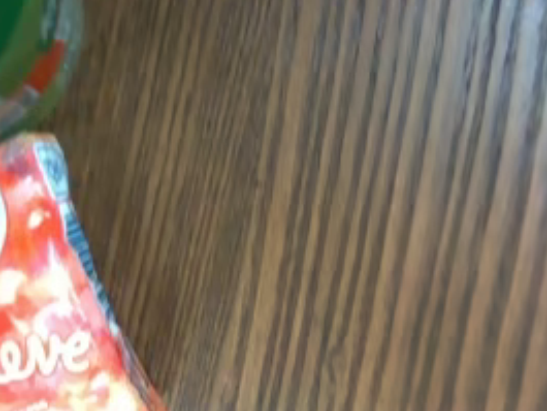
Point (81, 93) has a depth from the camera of 0.160 m.
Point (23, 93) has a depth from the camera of 0.124 m.
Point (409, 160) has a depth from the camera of 0.171 m.
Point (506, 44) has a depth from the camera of 0.174 m.
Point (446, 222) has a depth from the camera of 0.173 m.
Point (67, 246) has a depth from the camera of 0.127 m.
